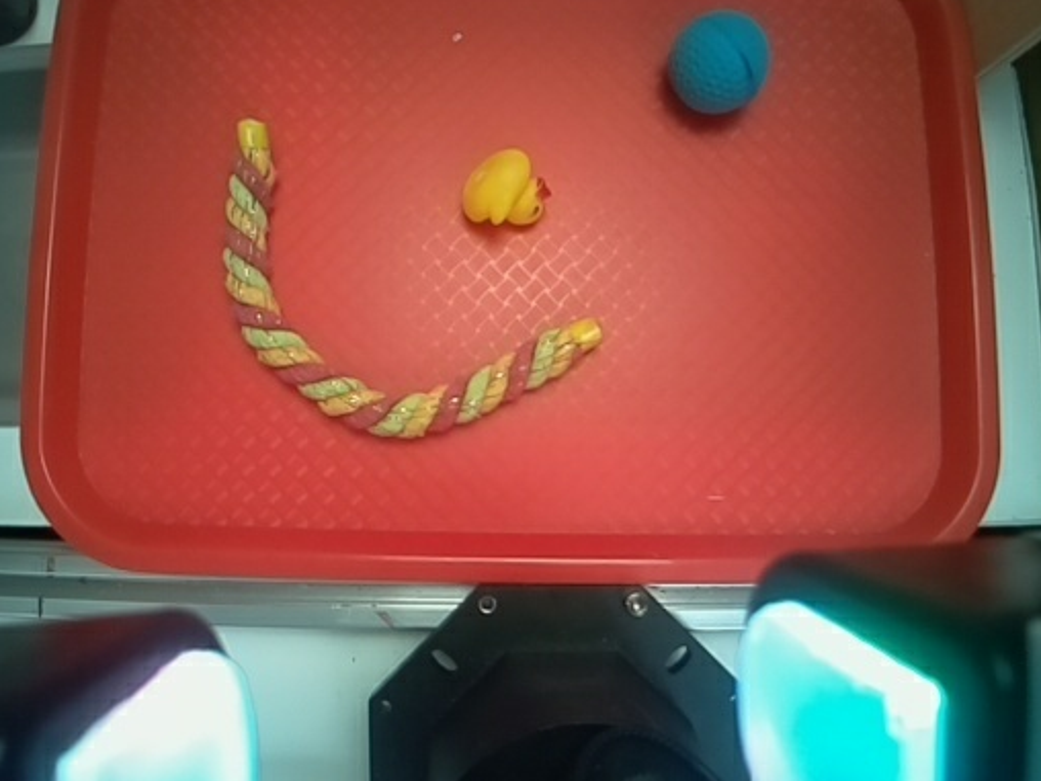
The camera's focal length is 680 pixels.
The camera sees the blue ball at 718,62 at a depth of 27.2 centimetres.
In reality, the blue ball at 718,62 is 4.2 centimetres wide.
The camera's distance to the yellow duck toy at 503,189 comes out to 27.4 centimetres.
